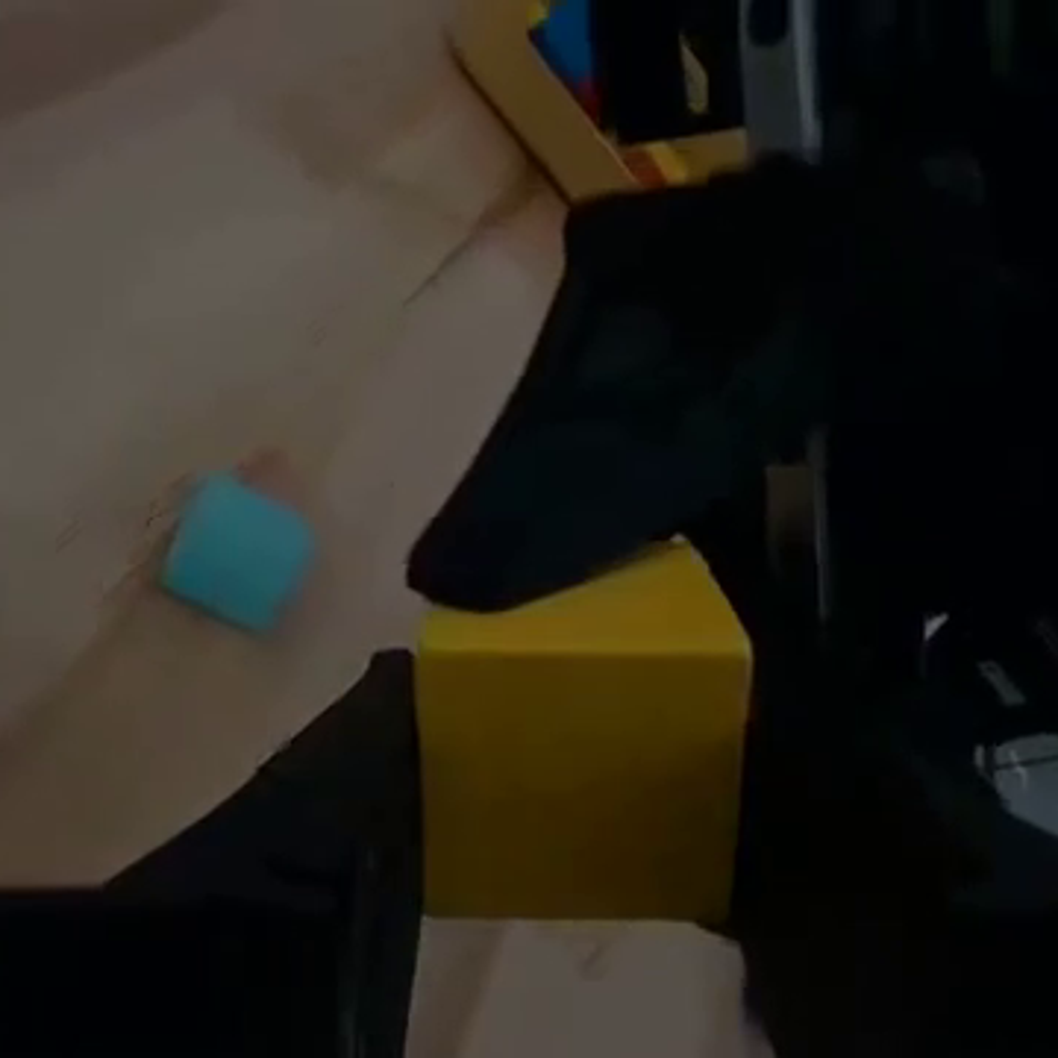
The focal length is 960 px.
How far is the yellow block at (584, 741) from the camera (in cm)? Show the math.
Real size ≈ 3.0 cm
Opposite edges: (584, 589), (584, 918)
Size in pixels = 918 - 589 = 329 px
Distance from the camera = focal length · real size / size in pixels = 960 · 3.0 / 329 = 8.8 cm
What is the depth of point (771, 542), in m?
0.157
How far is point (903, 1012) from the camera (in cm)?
6.2
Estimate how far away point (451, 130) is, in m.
0.409
